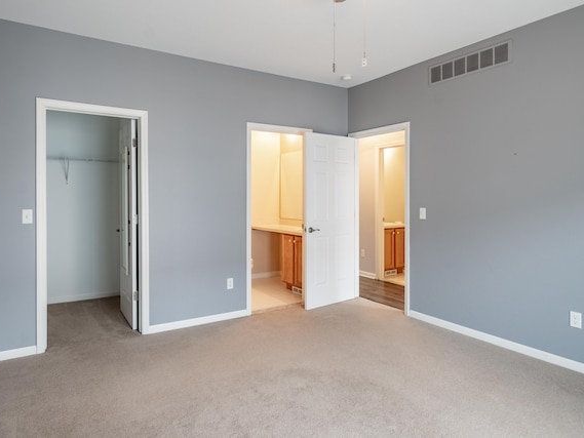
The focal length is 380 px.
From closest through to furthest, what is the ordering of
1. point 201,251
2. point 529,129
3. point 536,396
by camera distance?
point 536,396, point 529,129, point 201,251

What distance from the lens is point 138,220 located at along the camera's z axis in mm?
3647

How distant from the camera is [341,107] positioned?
4964 mm

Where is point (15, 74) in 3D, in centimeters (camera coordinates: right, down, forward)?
(-222, -116, 302)

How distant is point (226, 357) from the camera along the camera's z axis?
3.11 m

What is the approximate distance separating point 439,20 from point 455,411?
9.33ft

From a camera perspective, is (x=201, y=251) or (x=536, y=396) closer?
(x=536, y=396)

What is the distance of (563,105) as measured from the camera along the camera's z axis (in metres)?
3.00

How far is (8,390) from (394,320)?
3386mm

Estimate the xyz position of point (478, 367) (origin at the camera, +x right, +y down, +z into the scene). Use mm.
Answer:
(1419, 1133, 2974)

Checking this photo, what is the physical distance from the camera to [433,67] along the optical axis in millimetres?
3922

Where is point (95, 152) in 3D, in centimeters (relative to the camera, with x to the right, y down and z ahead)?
(-252, -86, 486)

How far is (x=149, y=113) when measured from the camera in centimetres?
360

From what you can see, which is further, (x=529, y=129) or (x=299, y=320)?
(x=299, y=320)

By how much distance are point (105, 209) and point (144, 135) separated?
191 centimetres

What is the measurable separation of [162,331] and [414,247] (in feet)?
8.99

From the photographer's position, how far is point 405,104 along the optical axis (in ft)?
13.9

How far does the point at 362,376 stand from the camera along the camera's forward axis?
2789mm

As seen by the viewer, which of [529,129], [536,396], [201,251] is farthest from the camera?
[201,251]

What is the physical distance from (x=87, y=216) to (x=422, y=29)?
4.34 m

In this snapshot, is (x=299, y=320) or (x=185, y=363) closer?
(x=185, y=363)

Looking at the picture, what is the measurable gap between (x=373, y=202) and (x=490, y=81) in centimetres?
296

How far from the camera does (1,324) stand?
3.00 m
